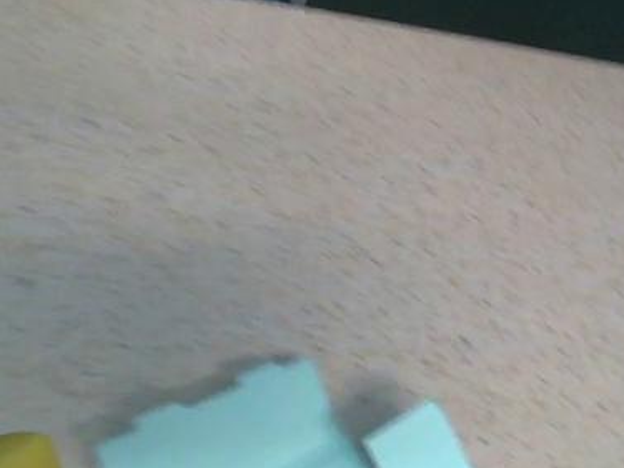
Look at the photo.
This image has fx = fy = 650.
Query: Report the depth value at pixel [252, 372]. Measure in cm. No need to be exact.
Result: 29 centimeters or so.
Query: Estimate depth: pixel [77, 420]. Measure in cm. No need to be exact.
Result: Estimated at 27 centimeters.
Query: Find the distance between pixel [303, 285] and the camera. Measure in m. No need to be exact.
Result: 0.33 meters from the camera.
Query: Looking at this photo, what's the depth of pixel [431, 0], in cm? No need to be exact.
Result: The depth is 48 centimeters.
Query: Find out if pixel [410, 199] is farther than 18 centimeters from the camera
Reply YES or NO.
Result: YES
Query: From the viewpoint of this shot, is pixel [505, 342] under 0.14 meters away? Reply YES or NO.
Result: NO
